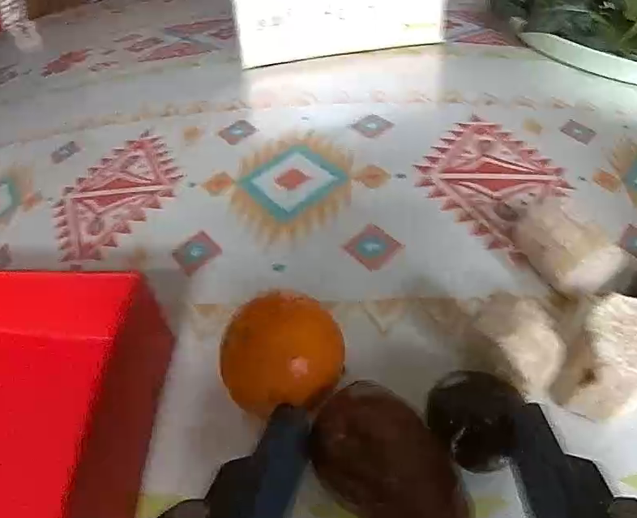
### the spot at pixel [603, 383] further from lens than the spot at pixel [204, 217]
no

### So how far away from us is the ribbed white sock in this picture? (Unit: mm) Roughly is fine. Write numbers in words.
not visible

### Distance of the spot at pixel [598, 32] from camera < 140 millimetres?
no

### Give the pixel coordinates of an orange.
[282, 352]

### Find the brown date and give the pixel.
[391, 469]

